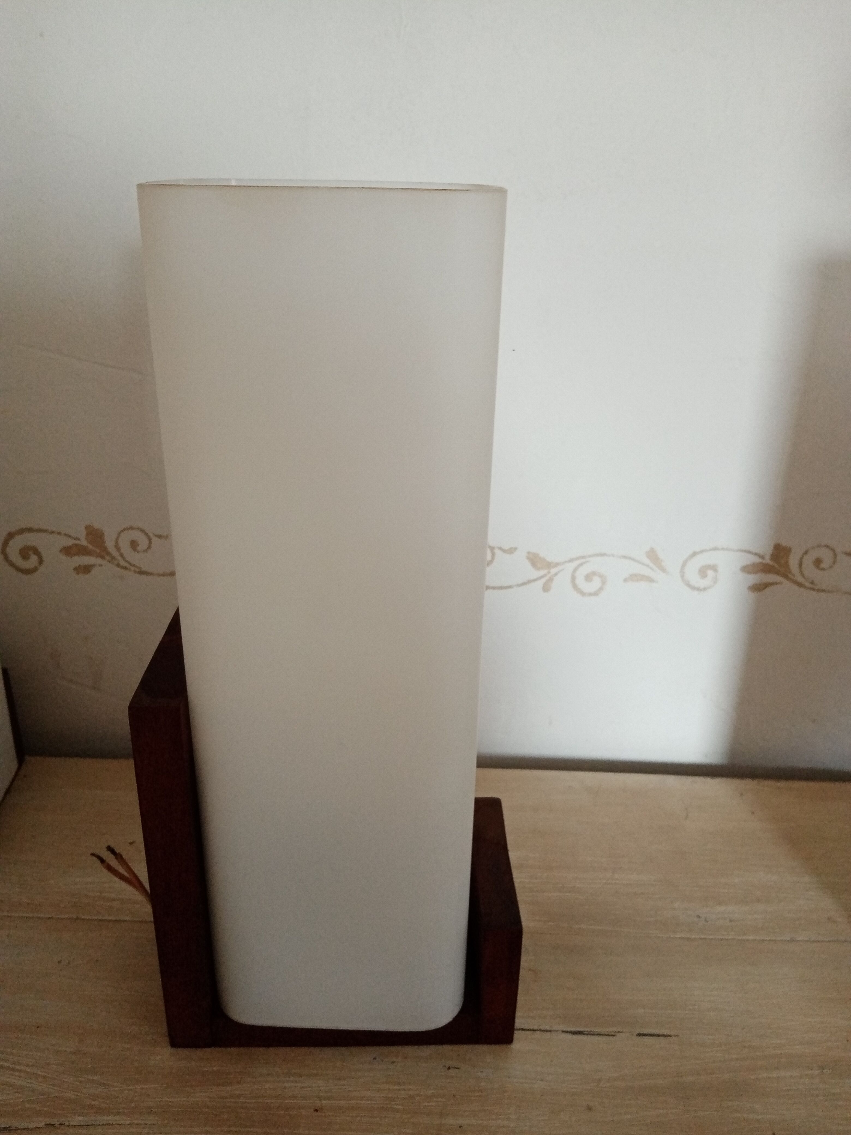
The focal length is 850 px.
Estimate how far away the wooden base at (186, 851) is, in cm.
40.5
